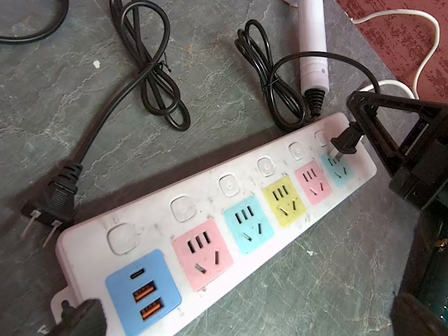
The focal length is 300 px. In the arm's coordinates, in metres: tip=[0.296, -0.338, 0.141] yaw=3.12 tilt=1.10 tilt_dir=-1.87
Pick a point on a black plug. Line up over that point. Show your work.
Black plug: at (50, 211)
Spot straight below the gripper: (163, 324)
Gap right in the image ~ -0.073 m
Gap up in the image ~ 0.053 m
Image right, in the arm's axes = (cos(yaw), sin(yaw)) = (cos(3.12), sin(3.12)) = (-1.000, 0.022)
Image up, in the arm's axes = (-sin(yaw), cos(yaw)) = (-0.022, -1.000)
Move = gap right * image right + gap up * image up = -0.073 * (-1.000, 0.022) + 0.053 * (-0.022, -1.000) = (0.072, -0.055) m
New position = tip + move = (0.296, -0.338) + (0.072, -0.055) = (0.368, -0.393) m
Length of the move = sqrt(0.072**2 + (-0.055)**2) = 0.091 m
Lined up before the move (within 0.02 m)? 0.091 >= 0.02, so no
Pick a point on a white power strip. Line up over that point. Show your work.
White power strip: at (159, 257)
Spot straight below the gripper: (163, 324)
Gap right in the image ~ -0.009 m
Gap up in the image ~ 0.034 m
Image right, in the arm's axes = (cos(yaw), sin(yaw)) = (cos(3.12), sin(3.12)) = (-1.000, 0.022)
Image up, in the arm's axes = (-sin(yaw), cos(yaw)) = (-0.022, -1.000)
Move = gap right * image right + gap up * image up = -0.009 * (-1.000, 0.022) + 0.034 * (-0.022, -1.000) = (0.008, -0.034) m
New position = tip + move = (0.296, -0.338) + (0.008, -0.034) = (0.304, -0.372) m
Length of the move = sqrt(0.008**2 + (-0.034)**2) = 0.035 m
Lined up before the move (within 0.02 m)? 0.035 >= 0.02, so no
